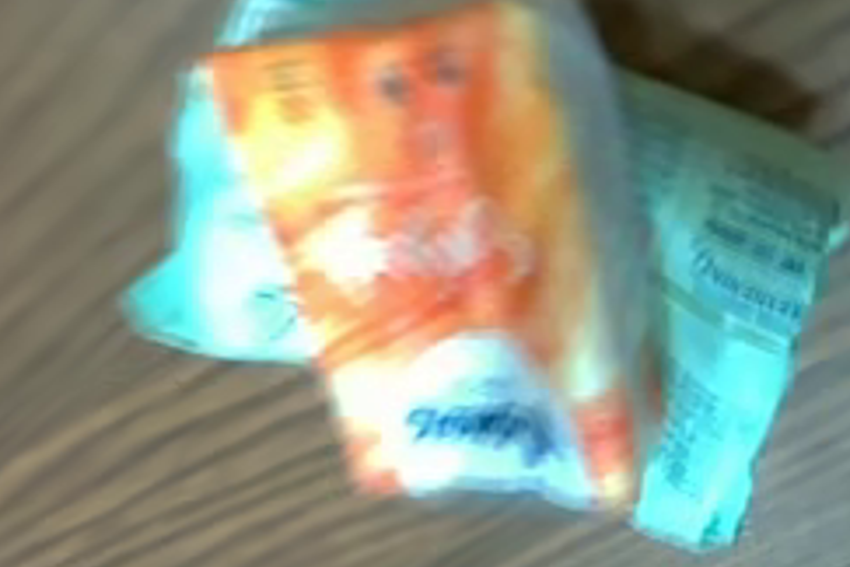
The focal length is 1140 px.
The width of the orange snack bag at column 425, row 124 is 5.0 centimetres.
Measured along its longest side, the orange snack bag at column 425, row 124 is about 7.7 centimetres.
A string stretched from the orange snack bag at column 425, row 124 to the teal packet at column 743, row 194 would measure 4.9 centimetres.
